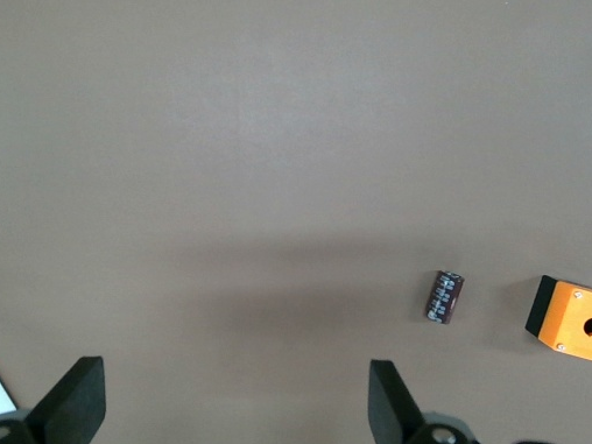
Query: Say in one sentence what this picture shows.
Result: A plain grey-beige surface is seen from a gripper's camera, with a small dark cylinder and part of an orange and black object on the right.
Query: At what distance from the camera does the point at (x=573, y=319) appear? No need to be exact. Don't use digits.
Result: Fifty-four centimetres
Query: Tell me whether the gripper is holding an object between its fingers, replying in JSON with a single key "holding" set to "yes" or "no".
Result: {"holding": "no"}
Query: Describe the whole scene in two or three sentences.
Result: The view looks onto a mostly empty grey-beige surface, with two dark gripper fingers at the bottom edge. Toward the right lies a small dark cylinder with light markings, and beyond it an orange and black object with a dark round spot is cut off by the right edge. Soft shadows fall across the surface.
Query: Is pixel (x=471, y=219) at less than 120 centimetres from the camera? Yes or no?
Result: Yes
